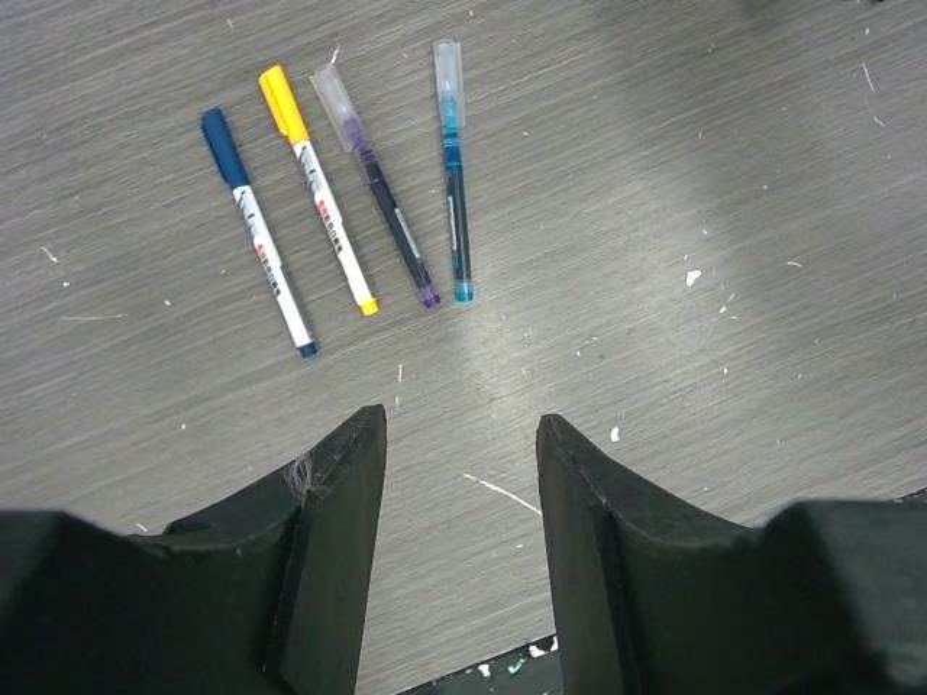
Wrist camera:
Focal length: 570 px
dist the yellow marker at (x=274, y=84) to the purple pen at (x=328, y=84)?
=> 3 centimeters
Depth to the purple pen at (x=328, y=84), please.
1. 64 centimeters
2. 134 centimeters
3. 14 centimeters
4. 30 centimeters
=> 4
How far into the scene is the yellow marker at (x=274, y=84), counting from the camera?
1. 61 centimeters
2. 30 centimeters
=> 2
